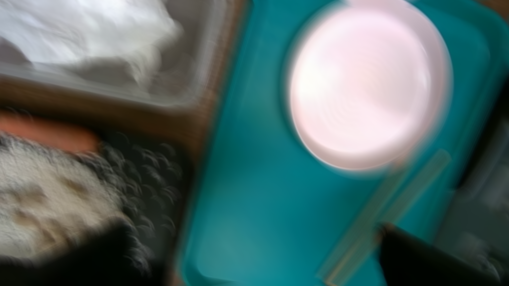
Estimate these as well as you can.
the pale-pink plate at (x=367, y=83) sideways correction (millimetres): 128 right
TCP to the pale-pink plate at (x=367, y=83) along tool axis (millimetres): 222
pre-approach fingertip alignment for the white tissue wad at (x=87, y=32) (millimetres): 143 left, then 62 up
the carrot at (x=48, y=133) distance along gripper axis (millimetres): 151
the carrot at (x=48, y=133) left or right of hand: left
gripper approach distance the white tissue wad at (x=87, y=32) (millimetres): 167
